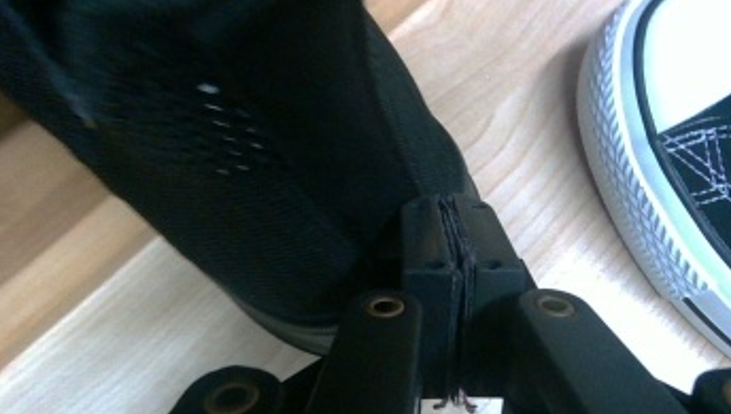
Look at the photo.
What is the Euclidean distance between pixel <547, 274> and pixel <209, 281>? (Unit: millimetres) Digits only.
126
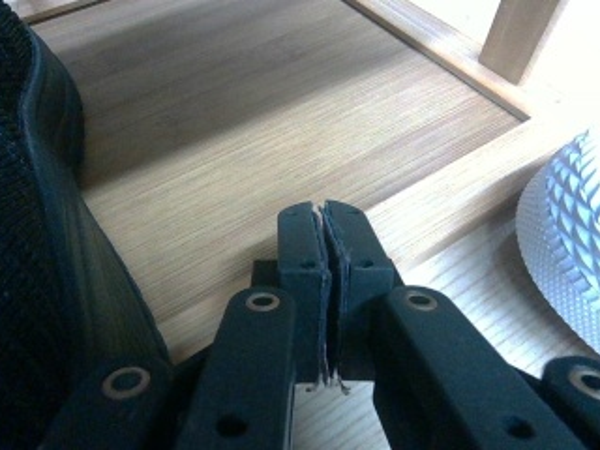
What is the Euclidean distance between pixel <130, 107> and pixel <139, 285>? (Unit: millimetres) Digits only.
83
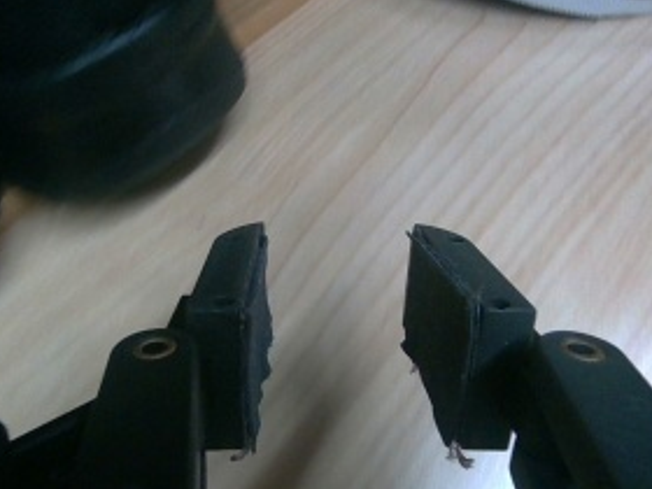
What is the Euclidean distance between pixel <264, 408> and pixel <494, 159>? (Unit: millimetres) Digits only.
110
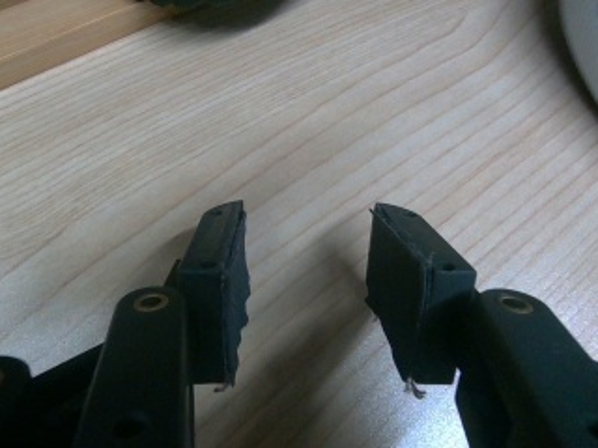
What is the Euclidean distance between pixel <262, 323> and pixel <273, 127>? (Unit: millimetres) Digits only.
63
